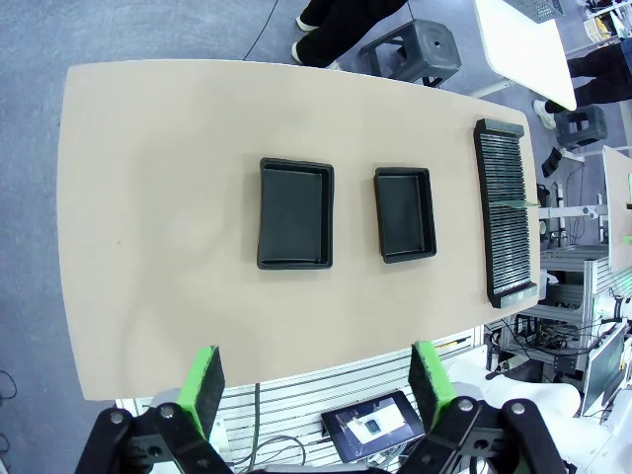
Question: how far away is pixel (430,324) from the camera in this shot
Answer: 77.4 cm or so.

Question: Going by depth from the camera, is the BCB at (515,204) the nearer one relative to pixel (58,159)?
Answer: no

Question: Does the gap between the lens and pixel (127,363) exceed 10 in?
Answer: yes

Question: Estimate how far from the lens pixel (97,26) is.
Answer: Depth: 115.6 cm.

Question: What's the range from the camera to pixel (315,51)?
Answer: Looks like 136.6 cm.

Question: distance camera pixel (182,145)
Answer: It's about 56.2 cm away.

